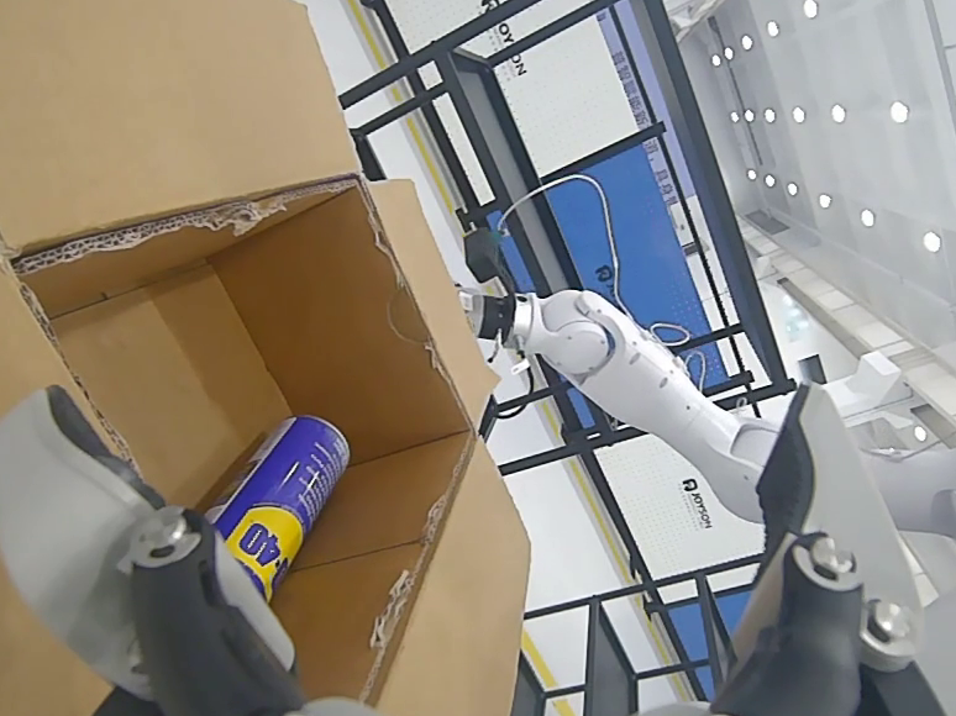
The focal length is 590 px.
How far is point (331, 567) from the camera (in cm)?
36.9
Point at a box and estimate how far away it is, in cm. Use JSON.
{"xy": [121, 72], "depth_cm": 22.7}
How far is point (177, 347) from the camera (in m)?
0.419
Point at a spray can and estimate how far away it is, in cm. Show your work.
Pixel: (285, 509)
Edges: (244, 478), (314, 521)
Size in the image = sqrt((314 - 244)^2 + (521 - 478)^2) = 82 px
Actual size ≈ 5.3 cm
Distance = focal length * actual size / size in the image = 590 * 5.3 / 82 = 38.1 cm
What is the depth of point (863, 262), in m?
5.794
